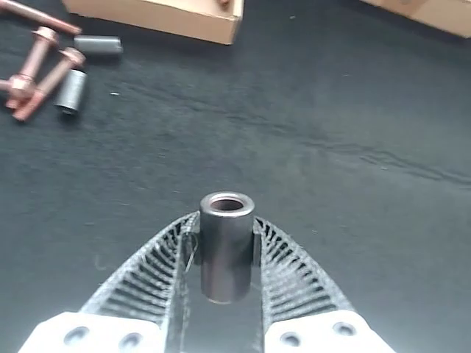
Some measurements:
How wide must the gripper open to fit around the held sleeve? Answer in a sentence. To fit around the held sleeve, the fingers should spread 2.1 cm.
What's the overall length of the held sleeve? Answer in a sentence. The object referred to as the held sleeve is roughly 4.3 cm long.
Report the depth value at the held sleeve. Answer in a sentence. The camera depth at the held sleeve is 12.1 cm.
